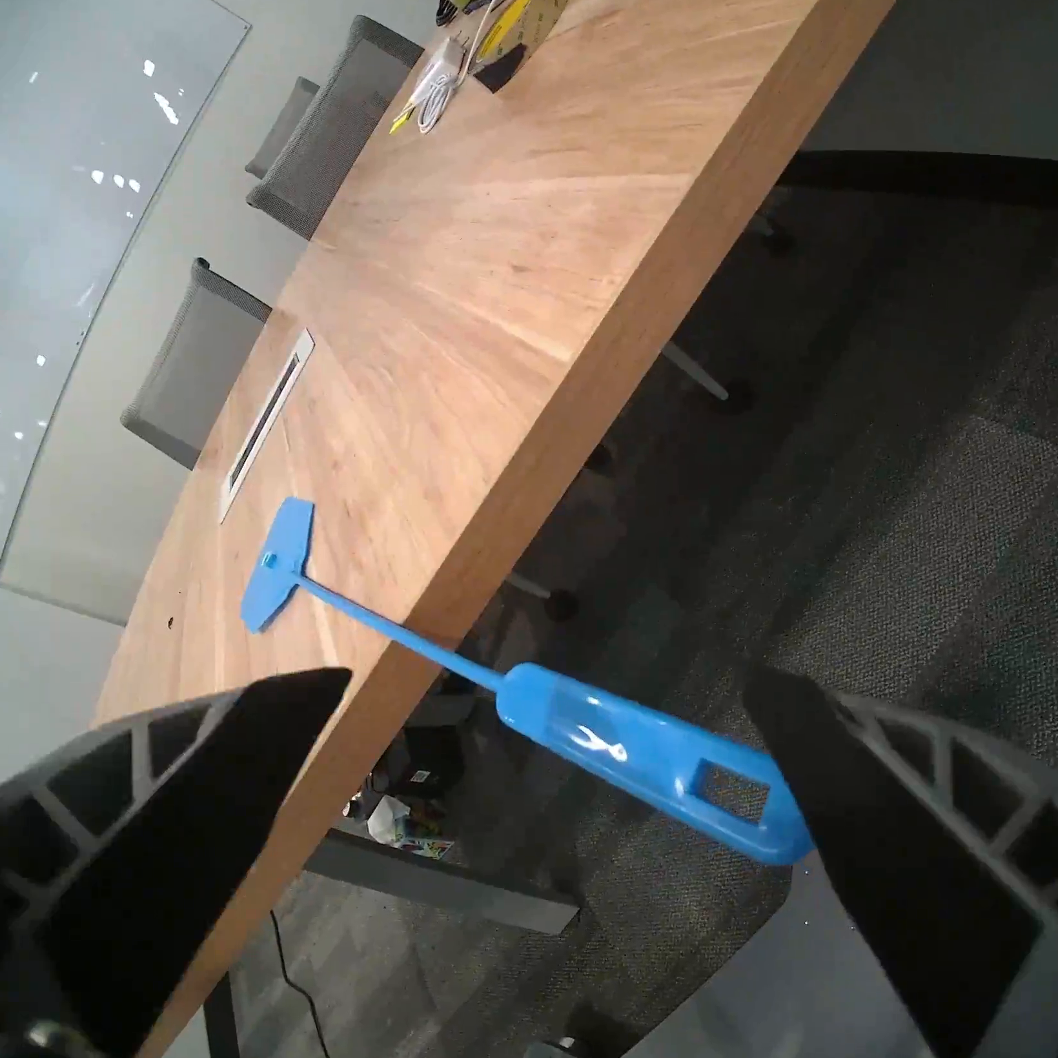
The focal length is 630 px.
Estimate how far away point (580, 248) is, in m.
0.292
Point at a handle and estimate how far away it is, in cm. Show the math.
Pixel: (645, 751)
Edges: (640, 798), (681, 720)
Size in the image = √((681 - 640)² + (798 - 720)²) = 88 px
Real size ≈ 2.2 cm
Depth = focal length · real size / size in the image = 630 · 2.2 / 88 = 15.8 cm
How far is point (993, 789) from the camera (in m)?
0.065
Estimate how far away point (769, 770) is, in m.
0.130
